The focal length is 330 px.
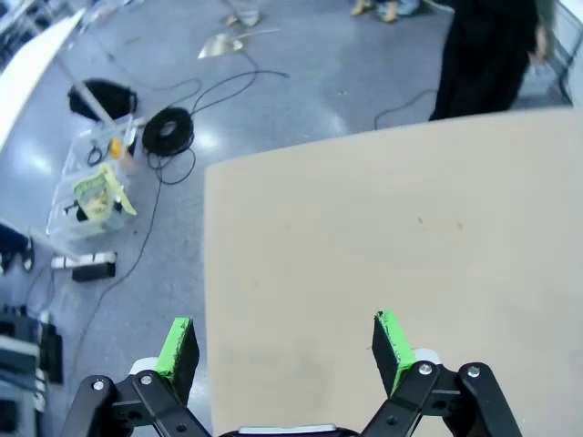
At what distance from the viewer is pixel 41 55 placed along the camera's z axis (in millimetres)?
1590

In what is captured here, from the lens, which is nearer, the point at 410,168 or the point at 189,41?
the point at 410,168

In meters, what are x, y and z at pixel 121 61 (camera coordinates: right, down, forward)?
(-1.527, -1.541, 2.575)

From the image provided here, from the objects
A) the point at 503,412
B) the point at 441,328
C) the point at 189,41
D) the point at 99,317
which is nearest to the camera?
the point at 503,412

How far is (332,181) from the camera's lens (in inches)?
19.44

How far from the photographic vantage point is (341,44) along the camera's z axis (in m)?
2.028

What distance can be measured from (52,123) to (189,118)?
5.848 feet

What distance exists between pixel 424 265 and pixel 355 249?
98 millimetres

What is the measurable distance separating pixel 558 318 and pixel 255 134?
1.684 m

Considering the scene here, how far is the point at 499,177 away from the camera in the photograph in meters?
0.441

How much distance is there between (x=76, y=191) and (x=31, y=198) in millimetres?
1006

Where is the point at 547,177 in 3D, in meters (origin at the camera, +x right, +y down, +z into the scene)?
(0.437, -0.079, 0.420)

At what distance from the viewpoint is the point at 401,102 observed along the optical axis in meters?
1.711

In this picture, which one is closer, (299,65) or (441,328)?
(441,328)

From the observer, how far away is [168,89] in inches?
85.83

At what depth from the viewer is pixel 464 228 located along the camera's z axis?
42.4 cm

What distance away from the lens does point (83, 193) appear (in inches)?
68.06

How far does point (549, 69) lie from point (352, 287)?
226.3 cm

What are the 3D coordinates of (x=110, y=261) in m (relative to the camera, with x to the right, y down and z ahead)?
(-1.033, 0.214, 1.773)

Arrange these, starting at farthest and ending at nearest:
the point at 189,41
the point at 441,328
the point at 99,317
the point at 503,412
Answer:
the point at 189,41 → the point at 99,317 → the point at 441,328 → the point at 503,412

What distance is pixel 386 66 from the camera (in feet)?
6.101

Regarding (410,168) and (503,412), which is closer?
(503,412)

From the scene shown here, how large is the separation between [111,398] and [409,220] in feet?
1.424
